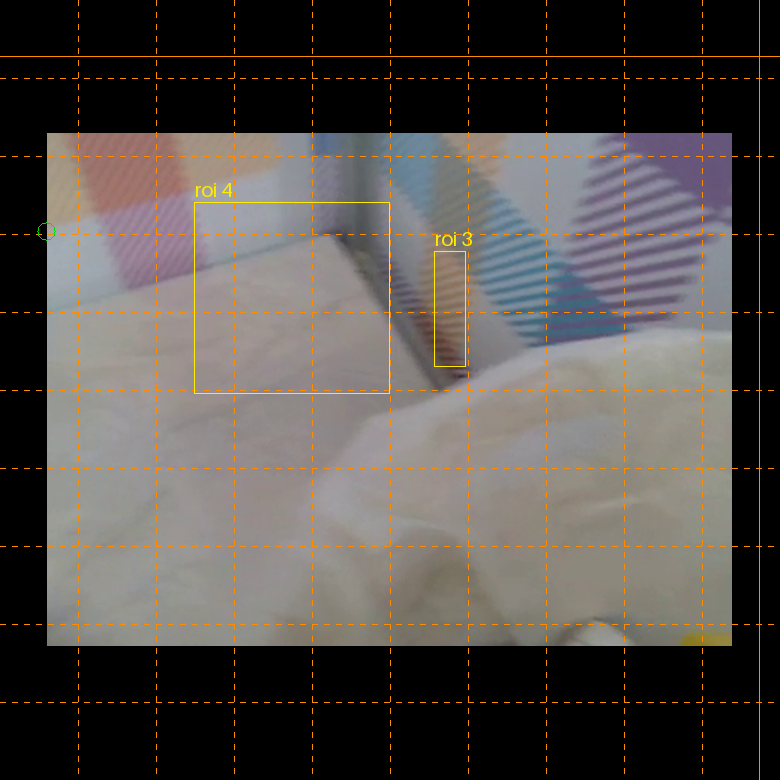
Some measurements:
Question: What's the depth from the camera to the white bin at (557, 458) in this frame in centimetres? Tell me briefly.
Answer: I'd say 20.8 cm.

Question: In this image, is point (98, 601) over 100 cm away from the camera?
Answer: No.

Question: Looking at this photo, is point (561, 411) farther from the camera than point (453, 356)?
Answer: No.

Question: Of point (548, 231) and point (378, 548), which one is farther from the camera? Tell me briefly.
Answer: Farther: point (548, 231)

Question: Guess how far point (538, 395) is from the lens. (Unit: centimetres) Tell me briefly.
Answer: 18.2 cm.

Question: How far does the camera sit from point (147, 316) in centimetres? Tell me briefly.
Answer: Point (147, 316) sits about 60.8 cm away.

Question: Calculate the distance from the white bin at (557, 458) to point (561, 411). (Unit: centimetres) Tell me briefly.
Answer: 2.3 cm or so.

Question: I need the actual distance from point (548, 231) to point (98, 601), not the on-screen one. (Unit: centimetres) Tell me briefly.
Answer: Roughly 39.4 cm in a straight line.

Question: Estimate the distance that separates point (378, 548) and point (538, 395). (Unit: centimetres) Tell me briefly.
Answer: I get 6.5 cm.

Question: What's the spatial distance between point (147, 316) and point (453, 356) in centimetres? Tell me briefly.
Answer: Just about 29.7 cm.

